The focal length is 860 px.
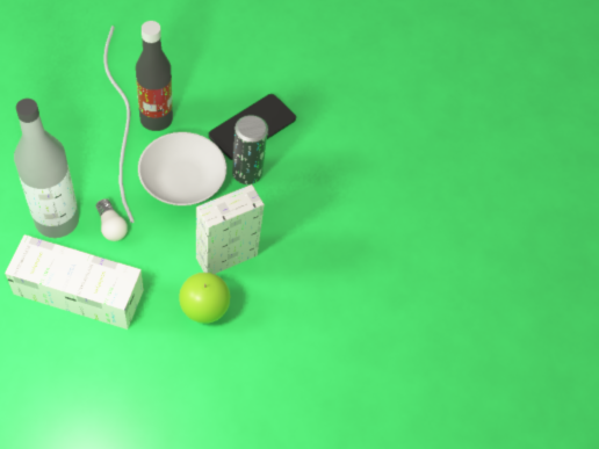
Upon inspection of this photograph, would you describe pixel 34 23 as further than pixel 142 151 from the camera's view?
Yes

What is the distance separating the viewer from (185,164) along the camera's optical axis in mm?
1500

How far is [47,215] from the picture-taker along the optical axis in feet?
4.396

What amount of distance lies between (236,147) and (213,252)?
0.193m

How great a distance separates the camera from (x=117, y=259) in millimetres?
1397

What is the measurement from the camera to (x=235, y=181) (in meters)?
1.498

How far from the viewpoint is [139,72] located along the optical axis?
1414mm

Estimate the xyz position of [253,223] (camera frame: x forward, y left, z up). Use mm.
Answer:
(1323, 71, 2)

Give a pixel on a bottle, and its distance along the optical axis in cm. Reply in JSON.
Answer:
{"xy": [153, 81], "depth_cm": 141.8}

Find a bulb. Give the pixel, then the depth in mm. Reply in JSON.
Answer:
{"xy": [110, 221], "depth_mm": 1384}

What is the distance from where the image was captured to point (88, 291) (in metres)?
1.280

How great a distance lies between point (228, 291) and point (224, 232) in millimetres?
97

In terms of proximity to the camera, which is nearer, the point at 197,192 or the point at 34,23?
the point at 197,192

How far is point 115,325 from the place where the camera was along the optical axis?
4.380ft

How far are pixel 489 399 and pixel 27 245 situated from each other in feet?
2.459

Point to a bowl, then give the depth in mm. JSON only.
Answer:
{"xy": [181, 168], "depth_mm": 1495}

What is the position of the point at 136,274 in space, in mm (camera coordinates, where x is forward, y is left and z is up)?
(1304, 249, -76)

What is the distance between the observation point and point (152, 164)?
1.483 m

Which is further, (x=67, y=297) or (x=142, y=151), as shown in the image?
(x=142, y=151)

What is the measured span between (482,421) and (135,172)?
27.58 inches
